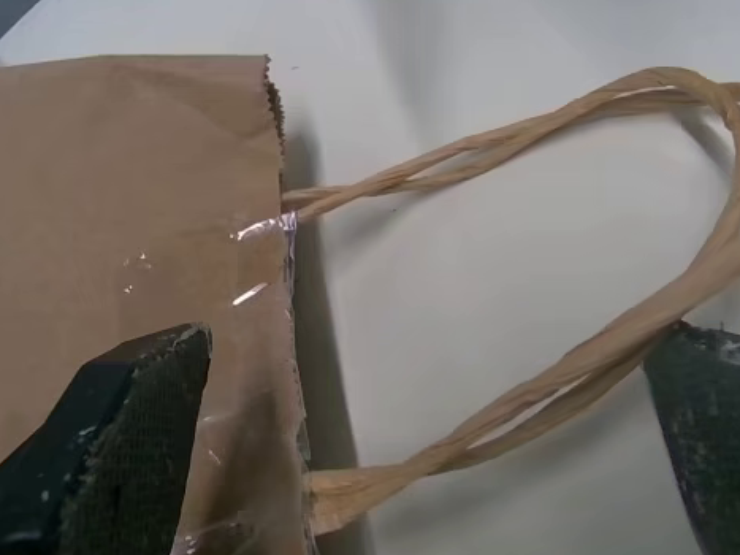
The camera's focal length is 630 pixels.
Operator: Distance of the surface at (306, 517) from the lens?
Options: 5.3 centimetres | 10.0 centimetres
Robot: 10.0 centimetres
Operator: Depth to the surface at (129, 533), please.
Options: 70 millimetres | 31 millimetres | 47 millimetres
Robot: 70 millimetres
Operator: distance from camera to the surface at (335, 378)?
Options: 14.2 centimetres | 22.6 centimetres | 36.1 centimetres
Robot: 14.2 centimetres
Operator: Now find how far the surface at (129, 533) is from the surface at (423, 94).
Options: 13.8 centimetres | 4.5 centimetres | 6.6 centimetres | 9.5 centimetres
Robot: 13.8 centimetres
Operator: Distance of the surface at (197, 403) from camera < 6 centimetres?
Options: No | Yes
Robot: No
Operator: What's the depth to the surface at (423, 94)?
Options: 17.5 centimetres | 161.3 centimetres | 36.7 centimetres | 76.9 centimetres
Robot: 17.5 centimetres
